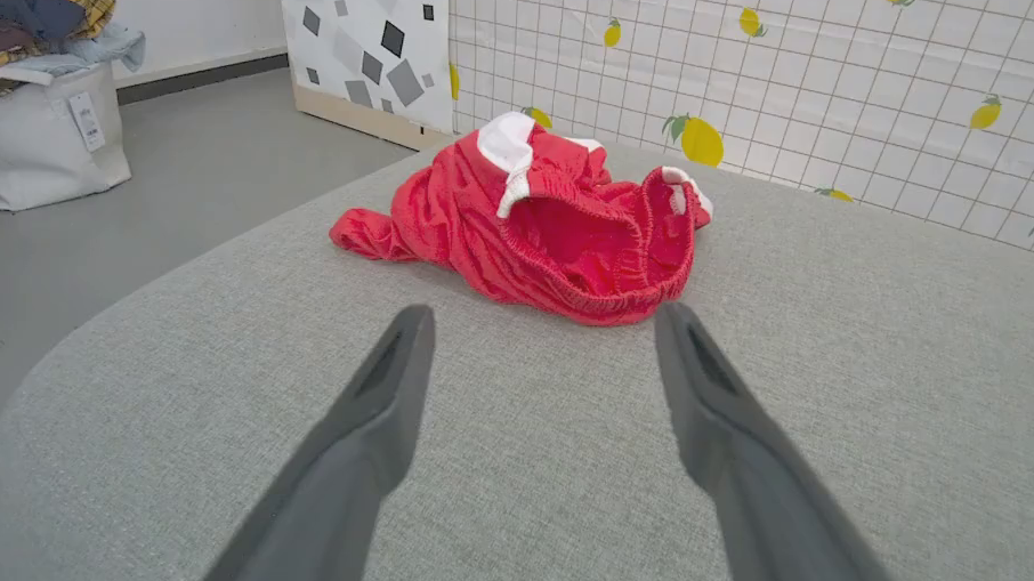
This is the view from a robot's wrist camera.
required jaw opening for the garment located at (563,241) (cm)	9
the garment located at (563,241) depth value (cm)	29
